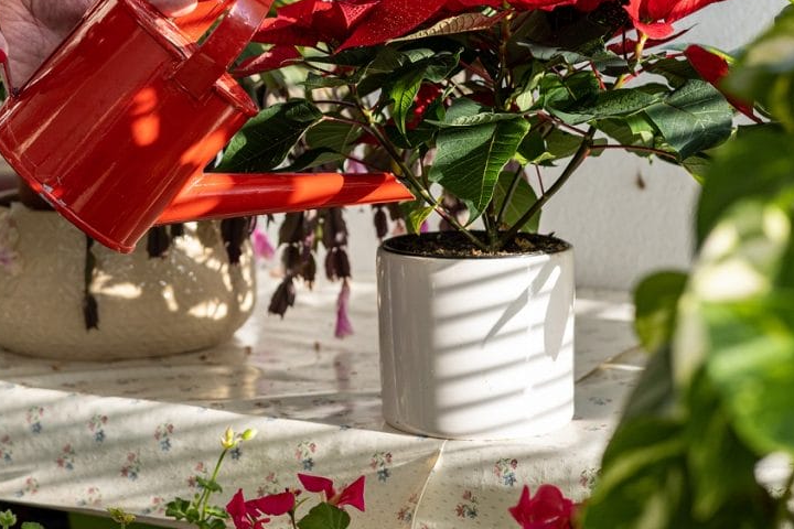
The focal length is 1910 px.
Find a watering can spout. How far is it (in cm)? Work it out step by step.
Pixel: (277, 195)
Edge pixels: (171, 202), (403, 186)
Span in the image = √((403 - 171)² + (202 - 186)²) = 233 px
Physical span ≈ 15.4 cm
Distance from the camera = focal length × physical span / span in the image = 1910 × 15.4 / 233 = 126.2 cm
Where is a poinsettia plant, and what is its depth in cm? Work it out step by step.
Pixel: (493, 72)
Edge pixels: (227, 149), (719, 54)
Span in the image = √((719 - 227)² + (149 - 54)²) = 501 px
Physical span ≈ 32.9 cm
Distance from the camera = focal length × physical span / span in the image = 1910 × 32.9 / 501 = 125.4 cm
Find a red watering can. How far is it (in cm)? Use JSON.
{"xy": [157, 117], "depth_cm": 124.5}
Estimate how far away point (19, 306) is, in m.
1.652
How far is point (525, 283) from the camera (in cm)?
131.3
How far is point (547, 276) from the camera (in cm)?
132.3
